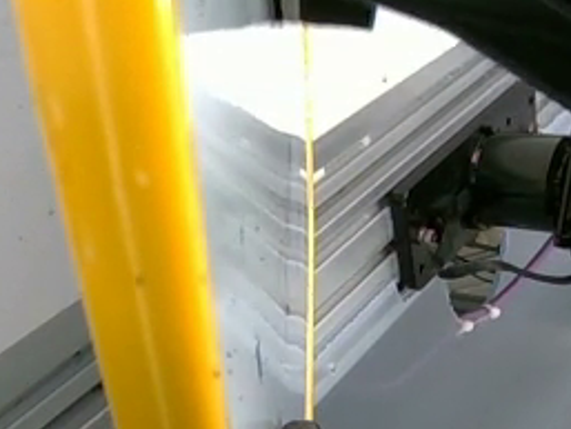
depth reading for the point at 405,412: 56.2 centimeters
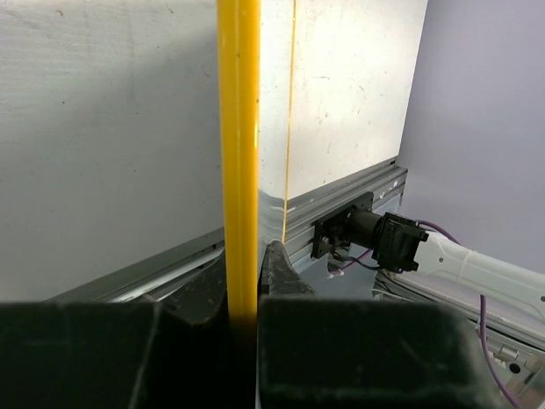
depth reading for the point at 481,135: 69.9 centimeters
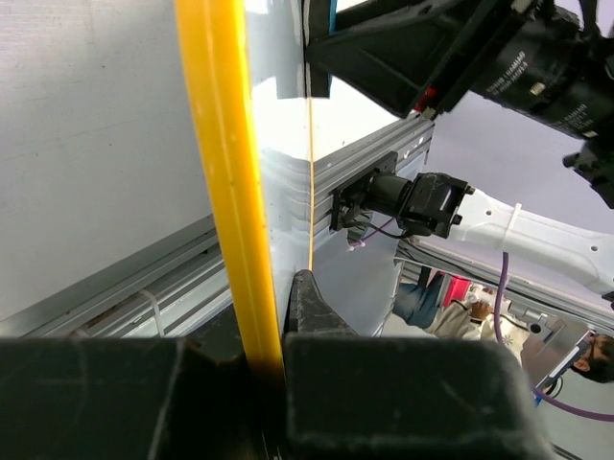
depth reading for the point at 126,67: 22.2 centimeters
